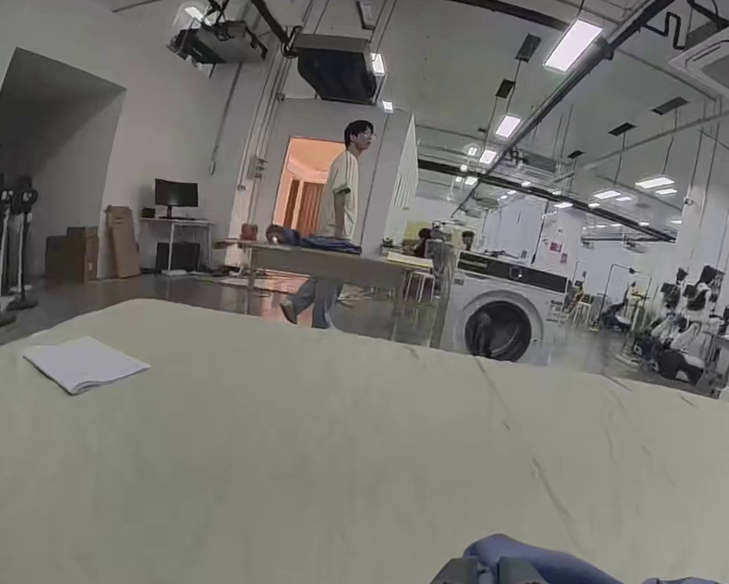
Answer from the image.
Find the depth of the surface at x=152, y=334. I need it in meters. Return JSON. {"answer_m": 0.78}
The surface at x=431, y=175 and the surface at x=182, y=151: which one is nearer to the camera? Return JSON. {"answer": "surface at x=182, y=151"}
Which is farther from the spot the photo was taken from, the surface at x=214, y=583 or the surface at x=659, y=110? Return JSON. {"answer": "surface at x=659, y=110"}
How far is the surface at x=659, y=110 from the surface at x=214, y=583, in meters? Return JSON. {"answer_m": 10.05}
Please tell me the depth of the surface at x=334, y=519 as seen from the camera. I need it in meters. Return JSON. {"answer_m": 0.32}
Looking at this photo, what's the depth of the surface at x=309, y=93, in meters? Return JSON. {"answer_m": 6.92}
Please give distance of the surface at x=431, y=175 from the surface at x=152, y=334. I need it in meters. Return JSON. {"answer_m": 8.16}
